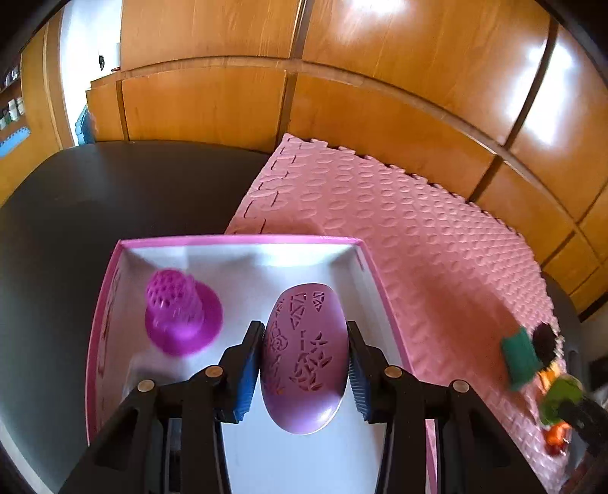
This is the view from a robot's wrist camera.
I wonder if the open pink-rimmed white cardboard box at pixel <235, 241> is further away from the camera than the point at <189, 326>. -> yes
Between the point at <365, 119> and the point at <302, 444>, which is at greater depth? -> the point at <365, 119>
Would you say the point at <187, 241> sits under 6 cm away from the camera? -> no
Does the camera see the point at <135, 183> at a greater distance than the point at <324, 375>? -> yes
What depth does the camera see the point at <303, 376> at? -> approximately 8.6 cm
From the point at <324, 375>, how far is the open pink-rimmed white cardboard box at pixel <235, 241>? -> approximately 10.8 cm
